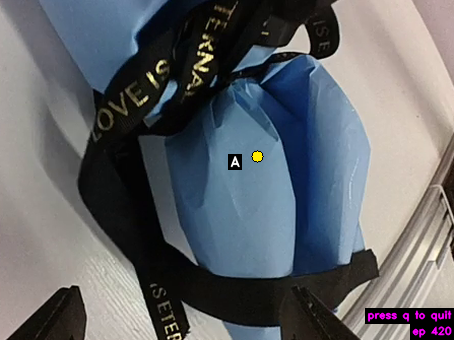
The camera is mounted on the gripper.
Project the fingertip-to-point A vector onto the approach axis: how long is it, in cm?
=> Approximately 7.1 cm
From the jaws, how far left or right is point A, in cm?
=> Right by 3.1 cm
